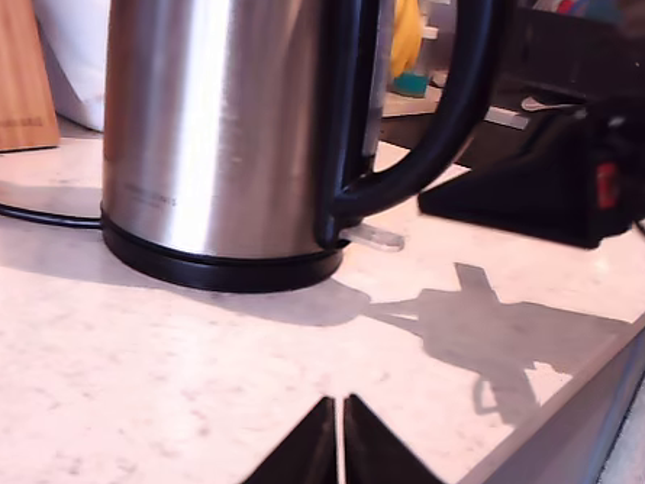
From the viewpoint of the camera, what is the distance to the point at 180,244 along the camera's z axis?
349 mm

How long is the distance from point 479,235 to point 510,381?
220mm

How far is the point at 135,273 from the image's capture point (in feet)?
1.19

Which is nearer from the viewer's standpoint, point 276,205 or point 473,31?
point 473,31

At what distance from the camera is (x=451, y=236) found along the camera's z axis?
1.656 feet

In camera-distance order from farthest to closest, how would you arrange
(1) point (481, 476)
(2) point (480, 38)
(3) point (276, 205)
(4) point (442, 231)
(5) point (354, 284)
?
(4) point (442, 231)
(5) point (354, 284)
(3) point (276, 205)
(2) point (480, 38)
(1) point (481, 476)

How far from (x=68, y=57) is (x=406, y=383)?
446mm

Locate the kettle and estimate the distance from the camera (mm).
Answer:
(221, 78), 317 mm

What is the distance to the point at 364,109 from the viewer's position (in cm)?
34.2

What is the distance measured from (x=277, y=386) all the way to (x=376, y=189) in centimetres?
12.1

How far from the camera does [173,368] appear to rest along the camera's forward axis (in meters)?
0.28

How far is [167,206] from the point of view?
0.34 m

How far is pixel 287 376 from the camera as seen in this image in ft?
0.95

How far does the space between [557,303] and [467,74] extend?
0.17m

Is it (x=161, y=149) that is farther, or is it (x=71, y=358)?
(x=161, y=149)

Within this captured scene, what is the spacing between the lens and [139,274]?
36.3cm

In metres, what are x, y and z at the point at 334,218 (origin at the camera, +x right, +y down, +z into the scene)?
(0.006, -0.013, 0.357)

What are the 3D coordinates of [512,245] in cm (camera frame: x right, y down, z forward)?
(14.6, 0.3, 50.6)
